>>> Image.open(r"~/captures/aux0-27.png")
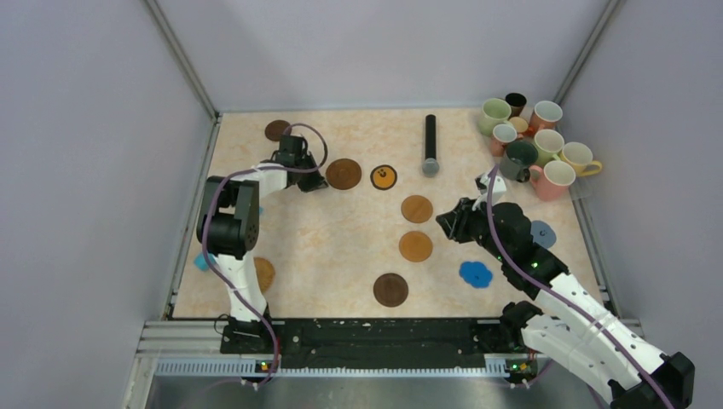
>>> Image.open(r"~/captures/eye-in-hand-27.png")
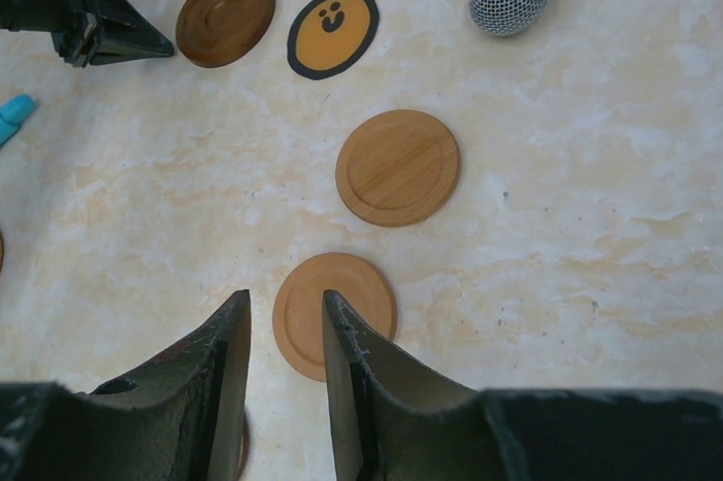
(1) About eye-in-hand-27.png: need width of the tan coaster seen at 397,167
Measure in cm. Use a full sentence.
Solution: The tan coaster seen at 397,167 is roughly 8.9 cm across.
